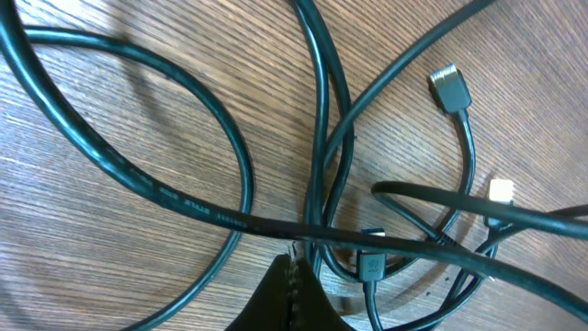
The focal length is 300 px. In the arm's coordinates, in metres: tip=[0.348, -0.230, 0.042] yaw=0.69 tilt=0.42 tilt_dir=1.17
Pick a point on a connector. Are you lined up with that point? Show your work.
Connector: pixel (447, 86)
Spot straight below the gripper: (254, 212)
Gap right in the picture ≈ 0.102 m
Gap up in the picture ≈ 0.057 m
Picture right, in the arm's axes = (cos(yaw), sin(yaw)) = (cos(0.69), sin(0.69)) = (0.771, 0.637)
Picture up, in the arm's axes = (-sin(yaw), cos(yaw)) = (-0.637, 0.771)
Move = gap right × picture right + gap up × picture up = 0.102 × (0.771, 0.637) + 0.057 × (-0.637, 0.771) = (0.042, 0.109) m
New position = tip + move = (0.348, -0.230) + (0.042, 0.109) = (0.390, -0.121) m
Distance to move = √(0.042² + 0.109²) = 0.117 m
Lined up (within 0.02 m)? 0.117 ≥ 0.02, so no
